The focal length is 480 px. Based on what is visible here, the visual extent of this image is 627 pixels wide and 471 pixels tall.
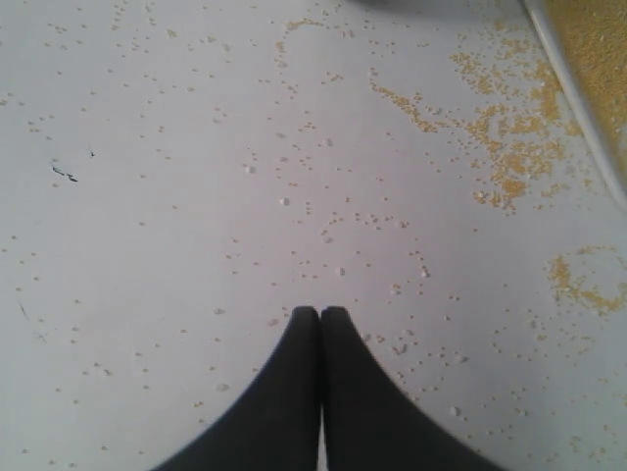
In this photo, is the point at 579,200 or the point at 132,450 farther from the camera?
the point at 579,200

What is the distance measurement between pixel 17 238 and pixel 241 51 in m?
0.154

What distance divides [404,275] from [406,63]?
13.0 cm

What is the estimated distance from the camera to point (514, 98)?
0.308 metres

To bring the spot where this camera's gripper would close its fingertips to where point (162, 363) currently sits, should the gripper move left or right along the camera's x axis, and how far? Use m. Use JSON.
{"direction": "left", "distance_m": 0.076}

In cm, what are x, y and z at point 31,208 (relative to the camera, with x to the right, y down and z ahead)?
(-14.0, -0.3, 24.3)

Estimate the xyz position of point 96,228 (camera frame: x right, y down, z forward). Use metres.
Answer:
(-0.110, 0.007, 0.247)

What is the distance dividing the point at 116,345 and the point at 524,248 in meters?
0.232

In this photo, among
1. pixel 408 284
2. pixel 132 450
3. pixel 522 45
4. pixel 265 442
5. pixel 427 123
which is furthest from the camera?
pixel 522 45

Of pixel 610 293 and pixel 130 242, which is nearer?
pixel 130 242

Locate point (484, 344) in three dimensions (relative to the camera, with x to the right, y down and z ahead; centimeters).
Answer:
(9.7, 7.4, 27.3)

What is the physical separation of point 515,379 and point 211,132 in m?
0.219

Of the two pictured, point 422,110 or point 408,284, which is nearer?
point 408,284

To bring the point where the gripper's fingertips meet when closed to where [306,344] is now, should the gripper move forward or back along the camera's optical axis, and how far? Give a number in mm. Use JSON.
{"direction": "back", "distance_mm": 24}

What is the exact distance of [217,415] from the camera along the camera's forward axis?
241mm

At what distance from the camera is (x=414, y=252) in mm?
276

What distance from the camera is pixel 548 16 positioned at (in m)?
0.316

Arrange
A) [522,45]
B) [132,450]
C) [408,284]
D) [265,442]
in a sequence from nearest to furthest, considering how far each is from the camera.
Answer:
[265,442] → [132,450] → [408,284] → [522,45]

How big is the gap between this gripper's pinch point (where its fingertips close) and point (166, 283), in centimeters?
15.0

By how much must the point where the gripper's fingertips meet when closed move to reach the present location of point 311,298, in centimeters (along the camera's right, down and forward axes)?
(-0.3, 1.4, 14.1)

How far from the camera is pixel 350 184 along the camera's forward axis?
27.7 cm

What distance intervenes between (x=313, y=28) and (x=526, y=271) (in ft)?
0.630

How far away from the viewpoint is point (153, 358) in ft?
0.789

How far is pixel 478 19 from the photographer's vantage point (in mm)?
315

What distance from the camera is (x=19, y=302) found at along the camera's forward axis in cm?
23.4

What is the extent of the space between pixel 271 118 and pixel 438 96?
0.344 ft

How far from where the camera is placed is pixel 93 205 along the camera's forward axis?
249 mm
